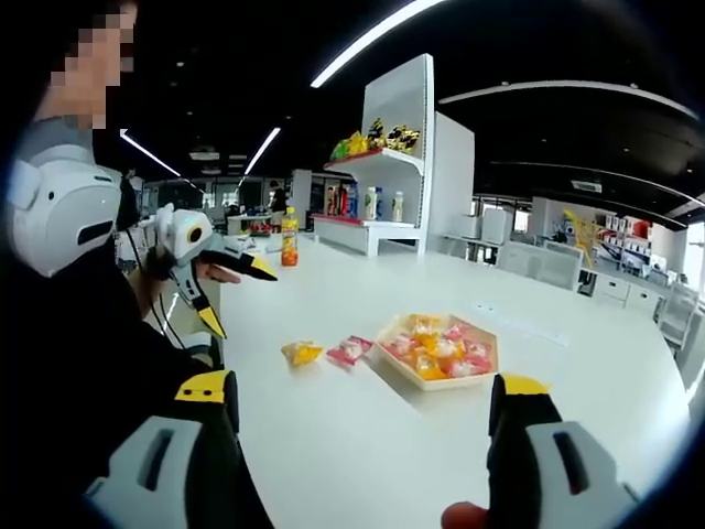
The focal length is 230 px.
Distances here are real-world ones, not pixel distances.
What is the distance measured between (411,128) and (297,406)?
4.708 feet

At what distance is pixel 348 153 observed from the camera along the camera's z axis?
130.7 cm

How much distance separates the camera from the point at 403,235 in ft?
3.947

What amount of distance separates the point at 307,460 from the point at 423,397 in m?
0.165

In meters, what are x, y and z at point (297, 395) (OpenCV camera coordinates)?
(-0.081, 0.162, 0.250)

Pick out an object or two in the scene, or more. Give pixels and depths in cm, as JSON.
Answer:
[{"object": "shelf", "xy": [380, 165], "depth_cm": 126.7}, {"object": "bottle", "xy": [289, 237], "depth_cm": 82.1}]

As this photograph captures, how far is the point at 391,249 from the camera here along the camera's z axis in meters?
1.373

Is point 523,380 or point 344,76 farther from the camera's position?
point 344,76

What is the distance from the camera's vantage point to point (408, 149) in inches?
46.09

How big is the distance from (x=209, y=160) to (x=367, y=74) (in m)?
5.269

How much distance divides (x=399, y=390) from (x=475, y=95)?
10.806 ft

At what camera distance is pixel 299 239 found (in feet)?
4.938

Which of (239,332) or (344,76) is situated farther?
(344,76)

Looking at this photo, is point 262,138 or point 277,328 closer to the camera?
point 277,328

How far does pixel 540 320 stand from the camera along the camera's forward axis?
1.552 feet

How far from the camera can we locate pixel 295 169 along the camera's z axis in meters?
6.091

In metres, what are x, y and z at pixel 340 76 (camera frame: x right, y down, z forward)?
(-0.285, -2.511, 2.323)

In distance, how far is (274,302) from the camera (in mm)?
519
